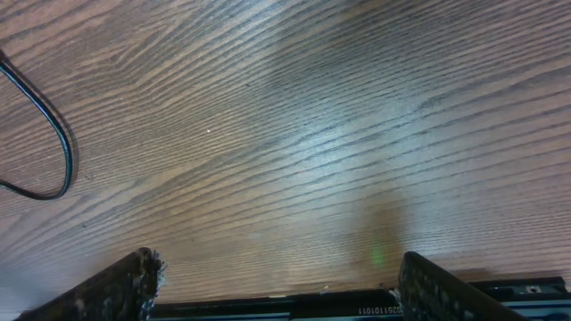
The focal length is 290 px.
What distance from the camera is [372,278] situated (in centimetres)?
28.4

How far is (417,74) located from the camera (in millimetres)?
159

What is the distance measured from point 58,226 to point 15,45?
0.216 meters

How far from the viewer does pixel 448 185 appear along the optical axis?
20.2cm

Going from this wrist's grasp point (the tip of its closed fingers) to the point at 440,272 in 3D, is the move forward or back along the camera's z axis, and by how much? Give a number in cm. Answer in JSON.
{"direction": "back", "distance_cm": 1.8}

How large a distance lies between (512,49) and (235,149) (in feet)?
0.563

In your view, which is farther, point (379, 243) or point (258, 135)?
point (379, 243)

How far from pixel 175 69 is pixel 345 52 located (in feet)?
0.342

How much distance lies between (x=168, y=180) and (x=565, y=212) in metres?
0.299

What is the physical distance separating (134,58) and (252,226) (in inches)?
6.47

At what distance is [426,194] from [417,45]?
0.363 feet

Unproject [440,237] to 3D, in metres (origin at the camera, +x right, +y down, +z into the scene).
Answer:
(0.130, 0.065, 0.237)

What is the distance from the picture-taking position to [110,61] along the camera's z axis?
0.604 ft

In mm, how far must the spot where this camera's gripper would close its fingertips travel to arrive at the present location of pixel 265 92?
116

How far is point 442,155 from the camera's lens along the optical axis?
0.189 meters

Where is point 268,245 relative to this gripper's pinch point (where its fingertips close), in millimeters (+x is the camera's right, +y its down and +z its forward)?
(-14, 49, 186)

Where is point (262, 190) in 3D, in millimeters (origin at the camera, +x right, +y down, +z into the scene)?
(-16, 25, 234)

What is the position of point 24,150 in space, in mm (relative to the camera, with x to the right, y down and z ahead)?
(-226, -8, 250)

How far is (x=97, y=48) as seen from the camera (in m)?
0.179

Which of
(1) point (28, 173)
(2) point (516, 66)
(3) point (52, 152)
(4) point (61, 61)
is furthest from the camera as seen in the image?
(1) point (28, 173)

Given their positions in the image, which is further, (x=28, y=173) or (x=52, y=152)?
(x=28, y=173)

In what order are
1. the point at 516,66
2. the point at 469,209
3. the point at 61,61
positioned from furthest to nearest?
the point at 469,209 → the point at 61,61 → the point at 516,66

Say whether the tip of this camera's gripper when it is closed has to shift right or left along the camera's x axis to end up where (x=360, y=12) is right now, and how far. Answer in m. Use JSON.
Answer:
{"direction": "right", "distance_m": 0.040}

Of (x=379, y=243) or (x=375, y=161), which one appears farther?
(x=379, y=243)

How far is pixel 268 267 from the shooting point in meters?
0.306

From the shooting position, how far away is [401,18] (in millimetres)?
144

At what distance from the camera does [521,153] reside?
0.179 m
